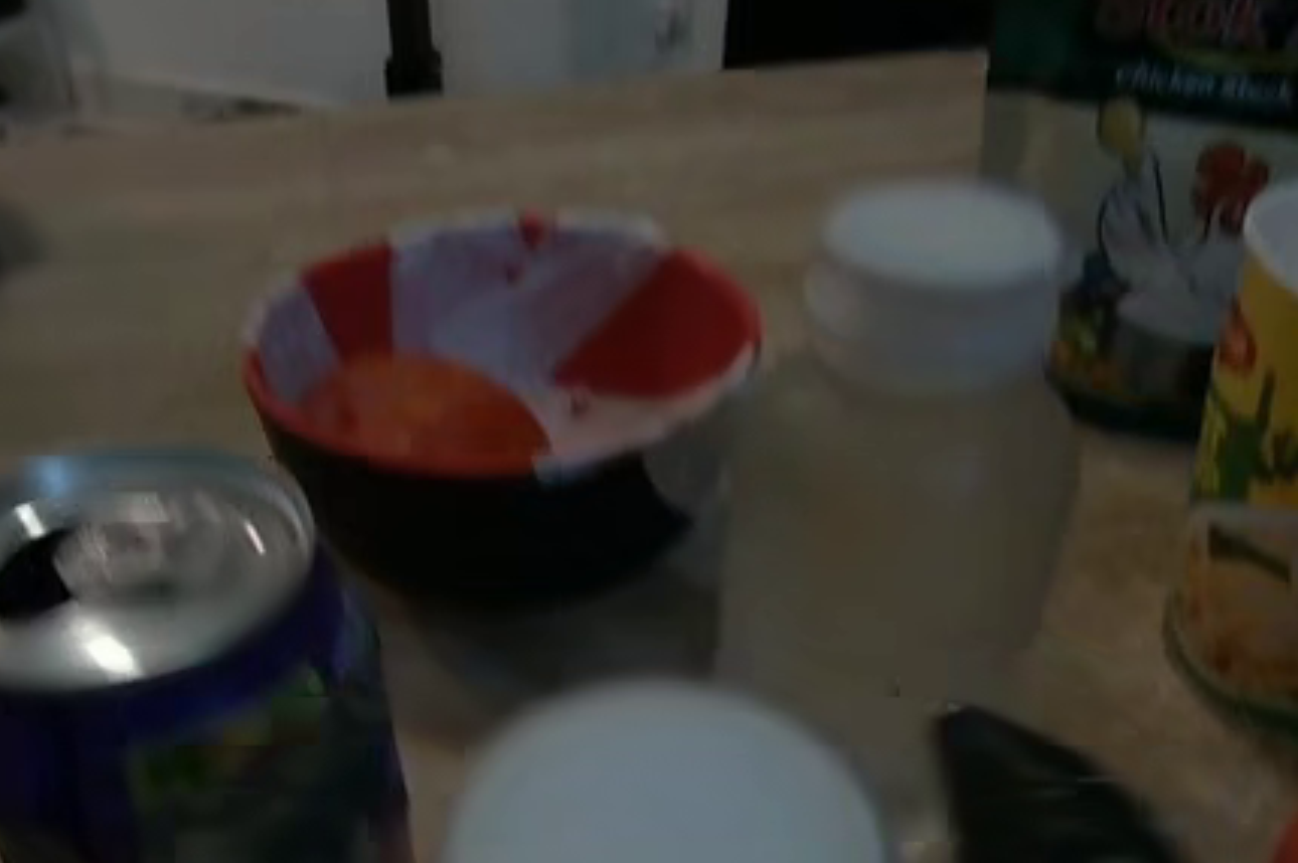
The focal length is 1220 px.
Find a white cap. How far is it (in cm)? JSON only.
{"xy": [934, 285], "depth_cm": 18.0}
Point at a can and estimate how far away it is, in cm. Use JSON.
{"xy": [143, 632], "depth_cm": 15.1}
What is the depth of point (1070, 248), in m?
0.351
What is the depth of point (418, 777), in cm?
27.2
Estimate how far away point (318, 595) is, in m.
0.162
